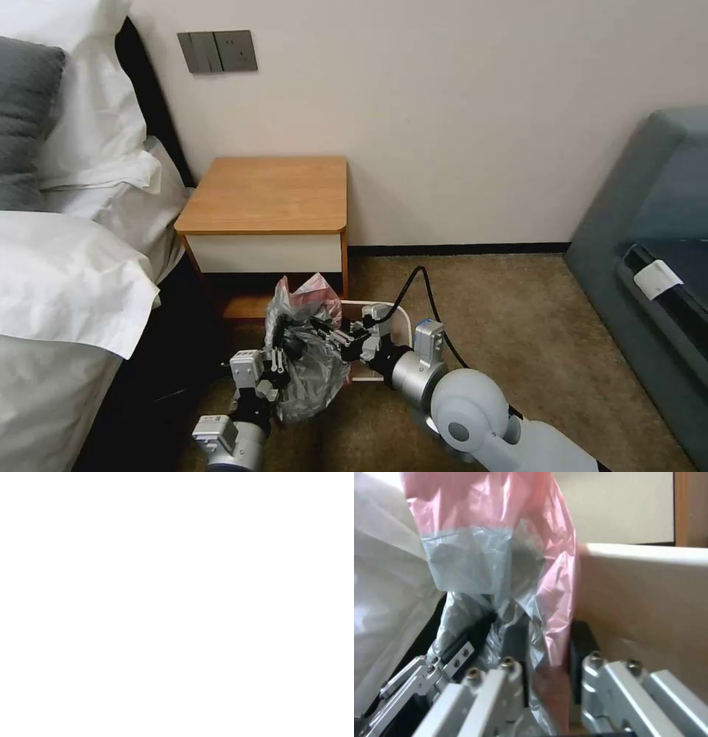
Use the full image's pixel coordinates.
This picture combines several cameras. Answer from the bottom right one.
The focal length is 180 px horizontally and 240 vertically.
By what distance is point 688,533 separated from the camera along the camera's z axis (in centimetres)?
25.2

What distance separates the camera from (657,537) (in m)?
0.27

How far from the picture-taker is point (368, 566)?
31.1 centimetres

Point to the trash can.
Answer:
(641, 589)

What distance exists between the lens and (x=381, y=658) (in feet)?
1.14

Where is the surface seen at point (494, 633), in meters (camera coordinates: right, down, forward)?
(-0.033, 0.020, 0.159)

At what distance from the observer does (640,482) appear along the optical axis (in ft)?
0.78

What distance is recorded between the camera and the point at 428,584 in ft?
1.33

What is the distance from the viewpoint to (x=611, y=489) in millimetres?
263

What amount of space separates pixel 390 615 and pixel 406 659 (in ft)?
0.28

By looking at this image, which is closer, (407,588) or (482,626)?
(482,626)

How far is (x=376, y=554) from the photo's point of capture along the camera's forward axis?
0.31 m

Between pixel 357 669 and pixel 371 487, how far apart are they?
0.24 meters

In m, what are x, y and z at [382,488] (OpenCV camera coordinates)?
(-0.238, -0.139, 0.282)

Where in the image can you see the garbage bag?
(501, 545)

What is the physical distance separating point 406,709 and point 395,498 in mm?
281

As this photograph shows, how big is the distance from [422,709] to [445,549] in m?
0.10

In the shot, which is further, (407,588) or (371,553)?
(407,588)

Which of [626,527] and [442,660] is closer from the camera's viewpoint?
[442,660]
